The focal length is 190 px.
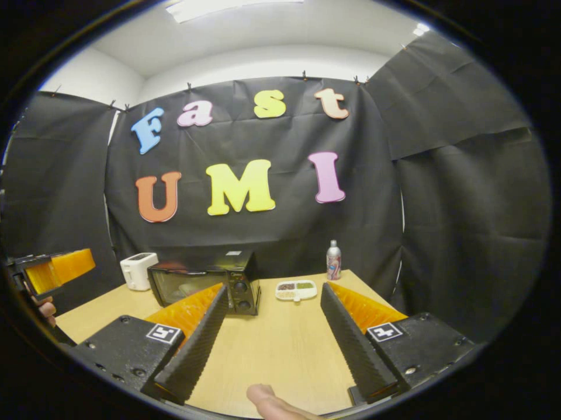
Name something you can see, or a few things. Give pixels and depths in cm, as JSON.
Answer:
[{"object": "bottle", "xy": [333, 259], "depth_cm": 74.0}, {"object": "oven", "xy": [205, 283], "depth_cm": 48.8}, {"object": "white divided food tray", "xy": [296, 290], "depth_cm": 68.0}]

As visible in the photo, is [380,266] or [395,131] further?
[380,266]

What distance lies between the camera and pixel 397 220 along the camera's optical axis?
35.75 inches

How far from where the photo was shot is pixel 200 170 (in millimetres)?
880

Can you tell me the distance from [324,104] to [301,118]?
18.8 centimetres

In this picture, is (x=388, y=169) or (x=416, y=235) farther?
(x=388, y=169)

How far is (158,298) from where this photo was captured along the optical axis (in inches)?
17.85

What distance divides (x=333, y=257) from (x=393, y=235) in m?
0.455

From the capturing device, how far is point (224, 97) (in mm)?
892

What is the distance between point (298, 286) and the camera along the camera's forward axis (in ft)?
2.352

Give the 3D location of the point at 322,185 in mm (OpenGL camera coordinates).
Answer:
(210, 136, -901)

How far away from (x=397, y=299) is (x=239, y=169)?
129.9 cm

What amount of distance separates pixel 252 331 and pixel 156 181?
929 mm

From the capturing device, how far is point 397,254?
91.3 cm

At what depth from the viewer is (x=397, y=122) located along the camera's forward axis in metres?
0.770

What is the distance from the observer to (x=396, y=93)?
67.9 centimetres

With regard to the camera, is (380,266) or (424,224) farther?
(380,266)

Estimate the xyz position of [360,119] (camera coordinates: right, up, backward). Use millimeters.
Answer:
(473, 602, -902)
